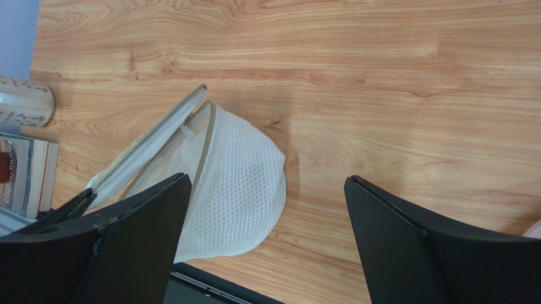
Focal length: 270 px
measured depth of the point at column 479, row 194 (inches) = 9.5
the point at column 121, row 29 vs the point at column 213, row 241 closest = point at column 213, row 241
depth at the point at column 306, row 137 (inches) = 12.4
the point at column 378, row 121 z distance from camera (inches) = 11.1
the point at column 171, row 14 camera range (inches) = 16.5
